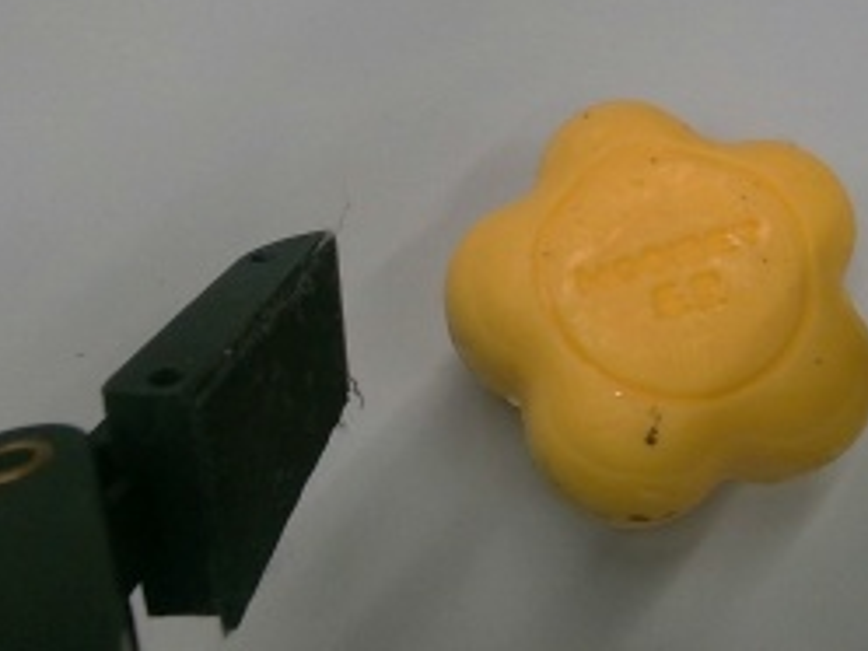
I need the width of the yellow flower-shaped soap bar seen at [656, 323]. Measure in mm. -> Probably around 60 millimeters.
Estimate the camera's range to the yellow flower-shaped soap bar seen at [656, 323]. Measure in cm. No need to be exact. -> It's roughly 10 centimeters from the lens.
